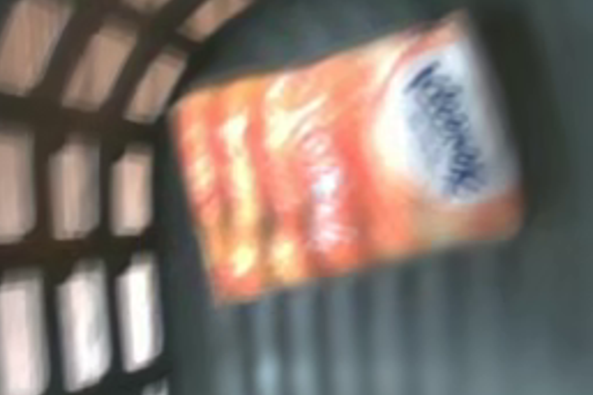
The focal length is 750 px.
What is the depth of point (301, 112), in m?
0.17
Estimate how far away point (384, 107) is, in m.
0.17
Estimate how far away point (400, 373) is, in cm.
20.3
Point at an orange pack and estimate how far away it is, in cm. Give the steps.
Location: (347, 155)
Opposite edges: (192, 209), (502, 119)
Apparent span = √((502 − 192)² + (209 − 119)²) = 323 px
Physical span ≈ 7.5 cm
Distance from the camera = focal length × physical span ÷ apparent span = 750 × 7.5 ÷ 323 = 17.4 cm
